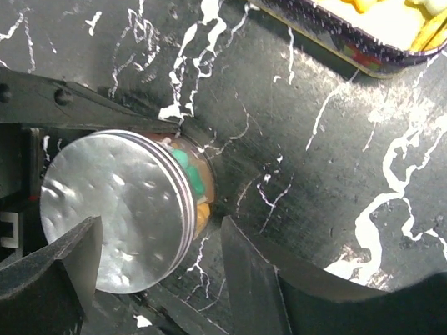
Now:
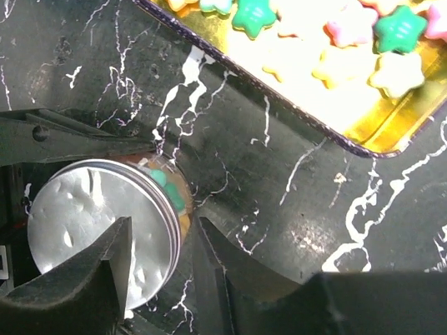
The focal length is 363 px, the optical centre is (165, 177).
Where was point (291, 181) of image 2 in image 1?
[318, 122]
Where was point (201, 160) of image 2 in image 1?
[220, 103]
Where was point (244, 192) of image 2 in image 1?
[266, 136]
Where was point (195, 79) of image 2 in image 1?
[215, 16]
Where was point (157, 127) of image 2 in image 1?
[174, 70]
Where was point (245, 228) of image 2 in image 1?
[267, 178]
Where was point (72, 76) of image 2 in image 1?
[91, 22]
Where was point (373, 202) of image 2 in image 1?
[415, 143]
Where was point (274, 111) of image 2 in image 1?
[299, 43]
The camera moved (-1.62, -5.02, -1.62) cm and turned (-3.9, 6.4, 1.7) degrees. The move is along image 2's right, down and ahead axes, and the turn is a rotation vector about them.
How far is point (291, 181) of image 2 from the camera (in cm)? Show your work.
Same point in image 1: (318, 122)
Lens distortion: small
Corrected for the turn = (318, 122) rotated by (3.9, -6.4, -1.7) degrees = (272, 95)
Disparity in y = 95 − 181 = -86 px
Pixels from centre = 95 − 177 = -82 px
Depth = (focal length × move down − pixels from centre × move ahead) / disparity = (363 × (-5.02) − (-82) × (-1.62)) / (-86) = (-1822.26 − 132.84) / (-86) = -1955.1 / (-86) = 22.7 cm
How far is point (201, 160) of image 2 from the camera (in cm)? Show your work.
Same point in image 1: (220, 103)
Lens distortion: small
Corrected for the turn = (220, 103) rotated by (3.9, -6.4, -1.7) degrees = (177, 77)
Disparity in y = 77 − 160 = -83 px
Pixels from centre = 77 − 177 = -100 px
Depth = (focal length × move down − pixels from centre × move ahead) / disparity = (363 × (-5.02) − (-100) × (-1.62)) / (-83) = (-1822.26 − 162) / (-83) = -1984.26 / (-83) = 23.9 cm
